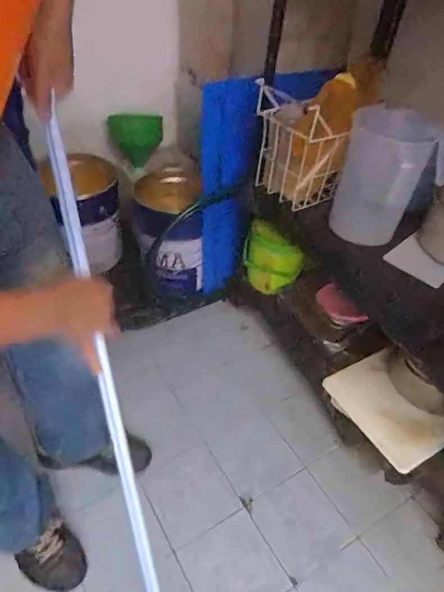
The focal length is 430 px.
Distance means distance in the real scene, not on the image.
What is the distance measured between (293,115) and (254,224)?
343mm

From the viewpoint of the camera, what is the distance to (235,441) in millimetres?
1219

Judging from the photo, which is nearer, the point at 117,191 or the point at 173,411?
the point at 173,411

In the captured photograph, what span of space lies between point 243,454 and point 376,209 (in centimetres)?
72.4

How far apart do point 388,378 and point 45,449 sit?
3.034 feet

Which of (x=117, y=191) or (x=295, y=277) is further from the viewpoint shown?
(x=117, y=191)

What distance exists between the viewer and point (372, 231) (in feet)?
3.158

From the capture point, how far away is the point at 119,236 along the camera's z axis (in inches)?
63.43

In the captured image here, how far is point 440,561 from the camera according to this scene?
103.0 centimetres

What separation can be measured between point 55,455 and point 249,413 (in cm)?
54.2

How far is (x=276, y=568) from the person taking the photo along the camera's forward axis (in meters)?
0.990

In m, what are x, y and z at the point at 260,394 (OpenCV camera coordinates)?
(0.118, 0.303, 1.337)

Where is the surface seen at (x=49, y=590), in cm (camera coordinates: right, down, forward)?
(-37.0, 63.1, 93.1)

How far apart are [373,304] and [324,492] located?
499 millimetres

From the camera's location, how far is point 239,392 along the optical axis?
4.400 ft

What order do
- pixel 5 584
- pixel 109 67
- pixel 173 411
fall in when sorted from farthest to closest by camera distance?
pixel 109 67 → pixel 173 411 → pixel 5 584

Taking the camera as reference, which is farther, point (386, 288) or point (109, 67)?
point (109, 67)

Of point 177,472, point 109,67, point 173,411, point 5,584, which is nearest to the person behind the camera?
point 5,584

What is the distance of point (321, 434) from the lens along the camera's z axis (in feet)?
4.035

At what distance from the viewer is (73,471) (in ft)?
3.427

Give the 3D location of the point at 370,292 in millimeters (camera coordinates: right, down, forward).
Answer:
(383, -8, 1125)

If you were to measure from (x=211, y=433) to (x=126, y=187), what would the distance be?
946mm

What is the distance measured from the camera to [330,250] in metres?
1.228
